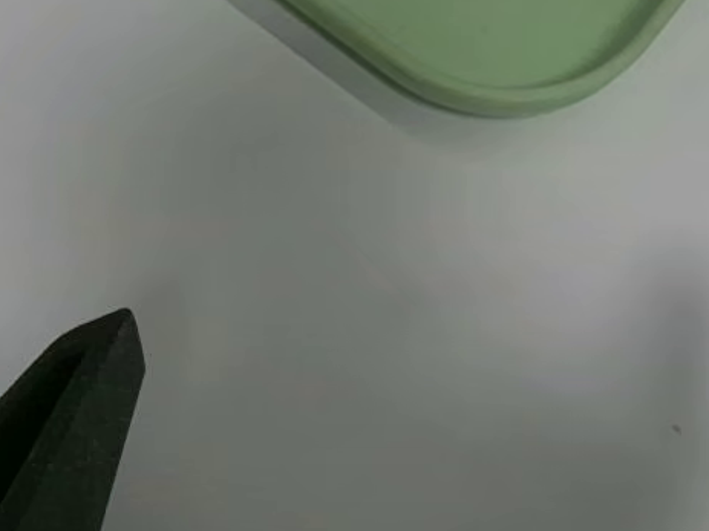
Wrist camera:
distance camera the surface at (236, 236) It's roughly 0.185 metres from the lens.
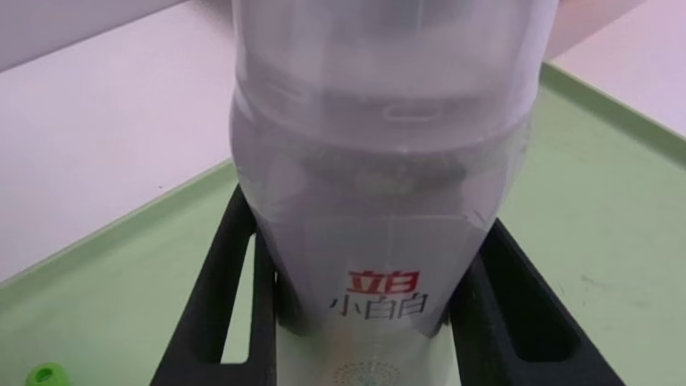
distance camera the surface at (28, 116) It's roughly 0.319 metres from the lens.
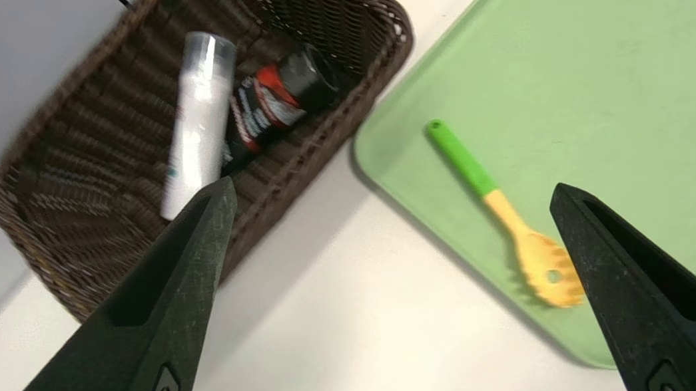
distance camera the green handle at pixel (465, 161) It's roughly 0.331 metres from the lens.
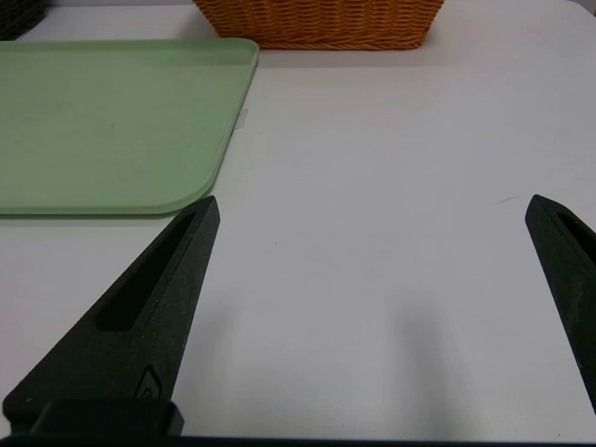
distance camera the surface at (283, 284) It's roughly 0.224 metres from the lens.
